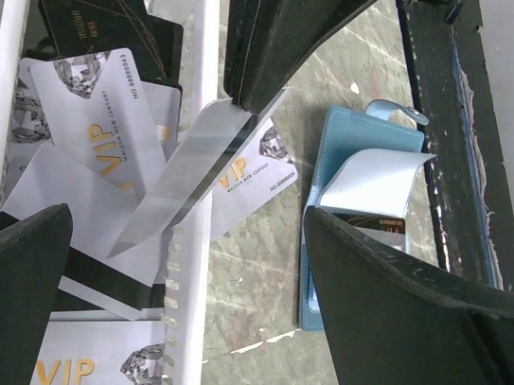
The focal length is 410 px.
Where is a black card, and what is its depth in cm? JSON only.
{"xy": [96, 12], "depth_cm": 21.7}
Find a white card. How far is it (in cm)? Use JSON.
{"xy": [260, 173], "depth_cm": 28.0}
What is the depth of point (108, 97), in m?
0.217
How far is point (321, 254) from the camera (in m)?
0.128
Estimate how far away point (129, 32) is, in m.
0.225
